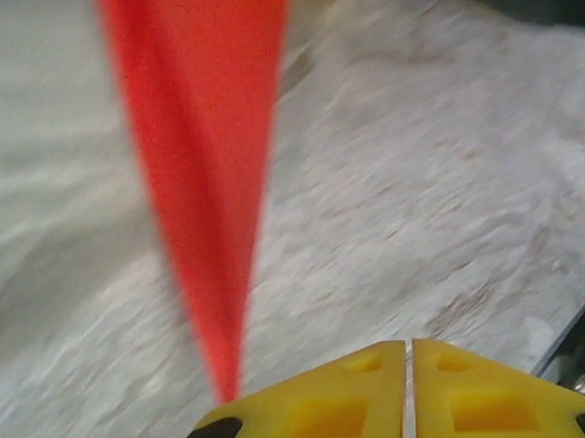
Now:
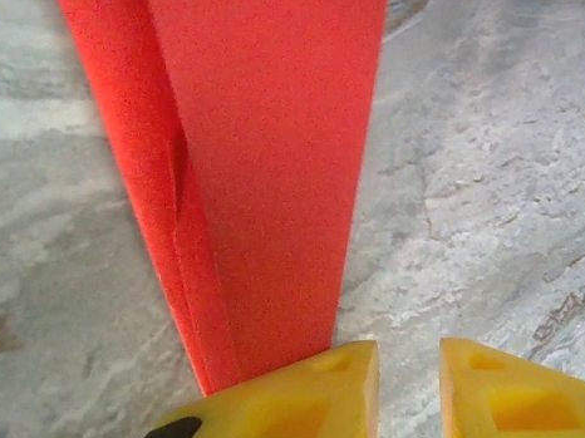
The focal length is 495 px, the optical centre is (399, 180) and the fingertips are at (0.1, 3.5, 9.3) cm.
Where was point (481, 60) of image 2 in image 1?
[354, 114]
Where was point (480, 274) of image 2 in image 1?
[365, 278]
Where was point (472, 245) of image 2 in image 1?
[356, 255]
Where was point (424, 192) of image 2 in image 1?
[309, 216]
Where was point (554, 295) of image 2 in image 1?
[442, 294]
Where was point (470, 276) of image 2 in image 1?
[355, 280]
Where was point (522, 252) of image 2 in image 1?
[406, 260]
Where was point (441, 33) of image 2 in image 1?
[317, 98]
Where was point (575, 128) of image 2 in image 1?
[450, 159]
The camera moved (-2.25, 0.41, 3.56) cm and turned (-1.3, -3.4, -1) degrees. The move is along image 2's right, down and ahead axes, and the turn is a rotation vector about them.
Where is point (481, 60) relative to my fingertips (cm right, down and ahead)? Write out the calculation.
Match in image 1: (354, 114)
Lens distortion: small
Without the rotation = (354, 114) rotated by (1.3, 3.4, 1) degrees = (385, 102)
Shift in x = 385 - 481 = -96 px
Pixels from centre = 385 - 399 = -14 px
Depth = (focal length · move right - pixels from centre · move ahead) / shift = (495 · (-2.25) - (-14) · 3.56) / (-96) = (-1113.75 - (-49.84)) / (-96) = -1063.91 / (-96) = 11.1 cm
Right of the camera = (x - centre x) · depth / focal length = (481 - 399) · 11.1 / 495 = 1.8 cm
Down from the camera = (y - centre y) · depth / focal length = (60 - 180) · 11.1 / 495 = -2.7 cm
From the fingertips = (right, down, depth) - fingertips = (1.8, -2.7, 11.1) - (0.1, 3.5, 9.3) = (1.7, -6.2, 1.8) cm
Would the fingertips close on that exact spot? no
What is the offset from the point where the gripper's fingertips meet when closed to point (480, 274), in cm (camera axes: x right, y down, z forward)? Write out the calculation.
Match in image 1: (365, 278)
Lens distortion: small
Without the rotation = (365, 278) rotated by (1.3, 3.4, 1) degrees = (393, 266)
Shift in x = 393 - 480 = -87 px
Pixels from centre = 393 - 399 = -6 px
Depth = (focal length · move right - pixels from centre · move ahead) / shift = (495 · (-2.25) - (-6) · 3.56) / (-87) = (-1113.75 - (-21.36)) / (-87) = -1092.39 / (-87) = 12.6 cm
Right of the camera = (x - centre x) · depth / focal length = (480 - 399) · 12.6 / 495 = 2.1 cm
Down from the camera = (y - centre y) · depth / focal length = (274 - 180) · 12.6 / 495 = 2.4 cm
From the fingertips = (right, down, depth) - fingertips = (2.1, 2.4, 12.6) - (0.1, 3.5, 9.3) = (2.0, -1.1, 3.3) cm
Would the fingertips close on that exact spot? no
